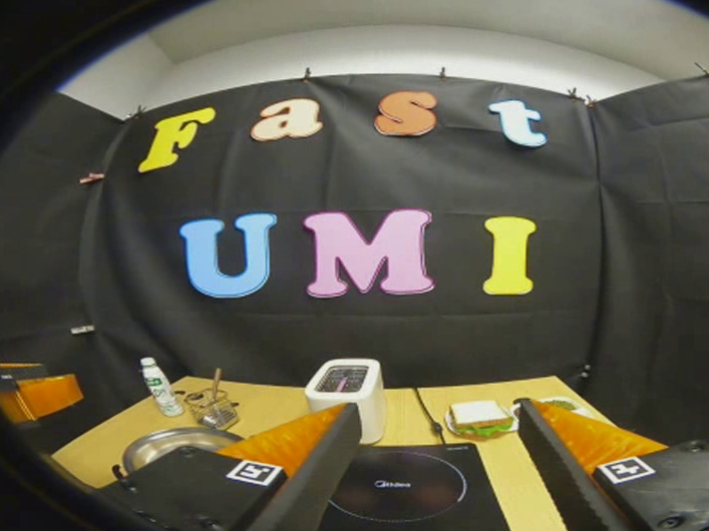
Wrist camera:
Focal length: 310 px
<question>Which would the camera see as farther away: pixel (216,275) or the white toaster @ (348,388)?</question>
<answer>pixel (216,275)</answer>
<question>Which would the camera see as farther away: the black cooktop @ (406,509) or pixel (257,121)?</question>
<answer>pixel (257,121)</answer>
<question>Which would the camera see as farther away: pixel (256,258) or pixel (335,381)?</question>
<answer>pixel (256,258)</answer>
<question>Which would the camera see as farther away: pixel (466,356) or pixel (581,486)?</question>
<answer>pixel (466,356)</answer>
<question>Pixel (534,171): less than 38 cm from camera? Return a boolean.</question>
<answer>false</answer>
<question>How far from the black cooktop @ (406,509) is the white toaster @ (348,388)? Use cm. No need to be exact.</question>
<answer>28 cm</answer>
